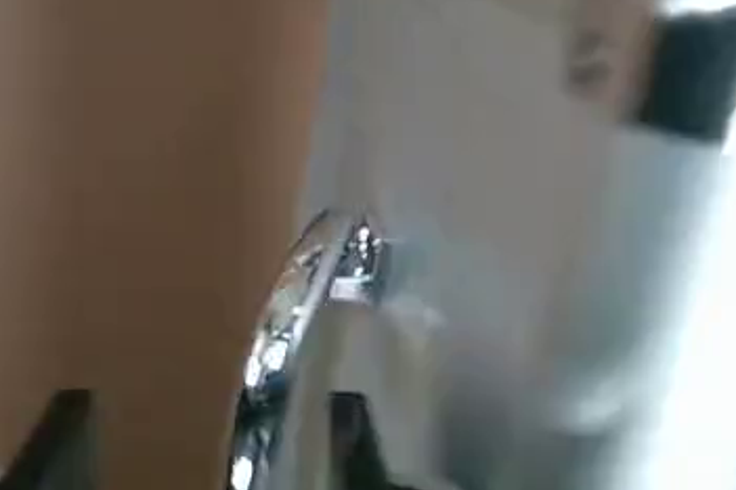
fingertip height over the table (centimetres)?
The tool tip's height over the table is 23 centimeters.
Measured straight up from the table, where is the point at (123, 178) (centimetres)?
Relative to the table, the height of the point at (123, 178) is 0 centimeters.
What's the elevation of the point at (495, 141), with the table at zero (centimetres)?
Relative to the table, the height of the point at (495, 141) is 18 centimeters.
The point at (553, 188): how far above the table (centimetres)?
Measured up from the table, the point at (553, 188) is at 21 centimeters.
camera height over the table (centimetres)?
The camera is 36 centimeters above the table.
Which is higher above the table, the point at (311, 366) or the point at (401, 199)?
Of the point at (311, 366) and the point at (401, 199), the point at (311, 366) is higher.
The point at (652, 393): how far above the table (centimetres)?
The point at (652, 393) is 25 centimeters above the table.
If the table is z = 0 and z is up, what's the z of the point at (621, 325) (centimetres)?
Measured up from the table, the point at (621, 325) is at 25 centimeters.
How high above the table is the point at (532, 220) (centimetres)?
Relative to the table, the height of the point at (532, 220) is 21 centimeters.
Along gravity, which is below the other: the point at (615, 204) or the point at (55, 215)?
Of the point at (615, 204) and the point at (55, 215), the point at (55, 215) is lower.
